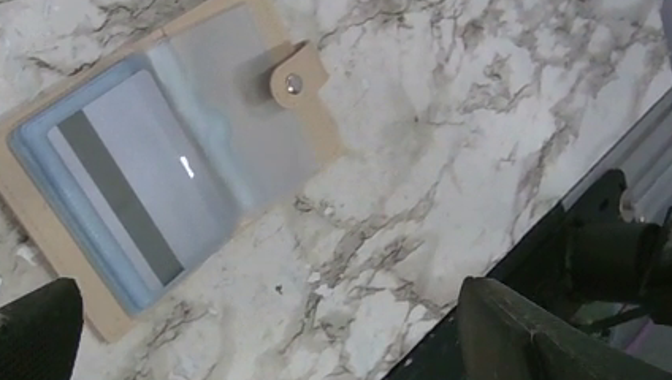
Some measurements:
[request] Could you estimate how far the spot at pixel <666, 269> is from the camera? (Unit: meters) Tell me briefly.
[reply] The distance from the camera to the spot at pixel <666, 269> is 0.464 m.
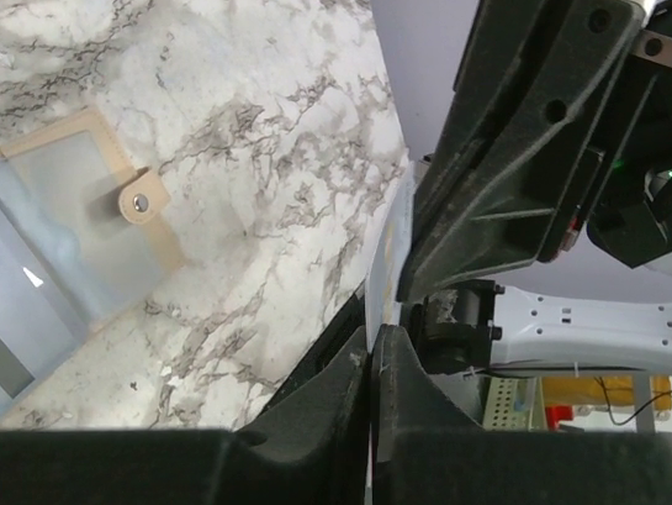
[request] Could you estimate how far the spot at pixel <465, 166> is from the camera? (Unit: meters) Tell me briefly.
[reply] The distance from the camera to the spot at pixel <465, 166> is 0.178 m.
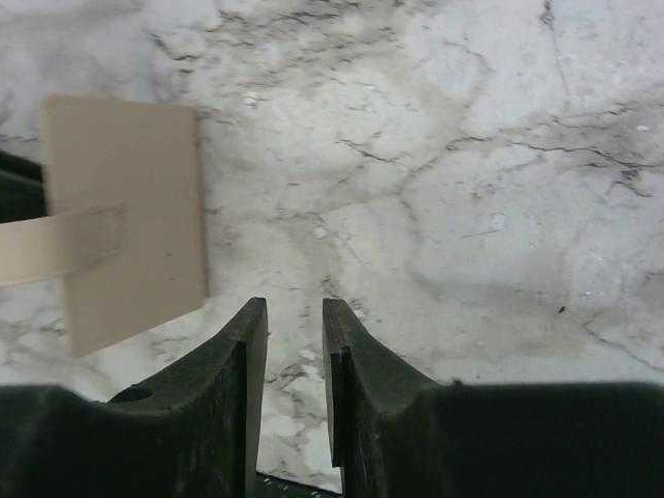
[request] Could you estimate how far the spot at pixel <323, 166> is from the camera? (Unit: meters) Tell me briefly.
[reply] The distance from the camera to the spot at pixel <323, 166> is 0.217 m.
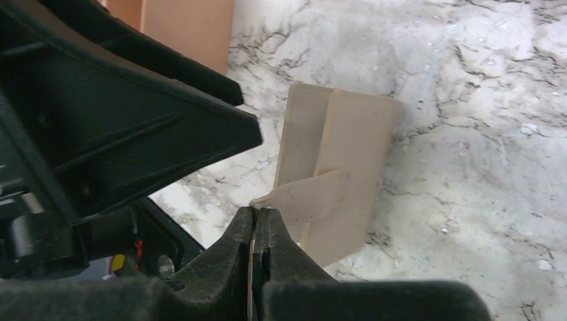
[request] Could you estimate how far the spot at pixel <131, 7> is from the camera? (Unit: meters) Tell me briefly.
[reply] The distance from the camera to the spot at pixel <131, 7> is 0.318 m.
